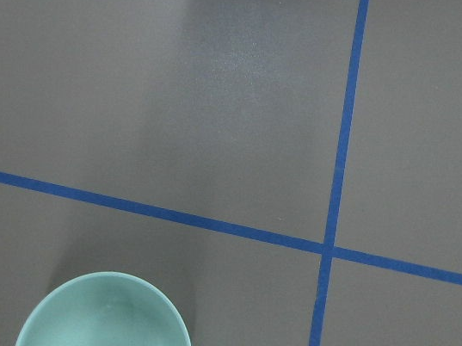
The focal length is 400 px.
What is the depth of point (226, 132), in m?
0.397
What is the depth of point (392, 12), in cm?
43.4
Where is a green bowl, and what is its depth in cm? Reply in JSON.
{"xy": [105, 307], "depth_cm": 35.1}
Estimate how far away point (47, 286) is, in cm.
36.0
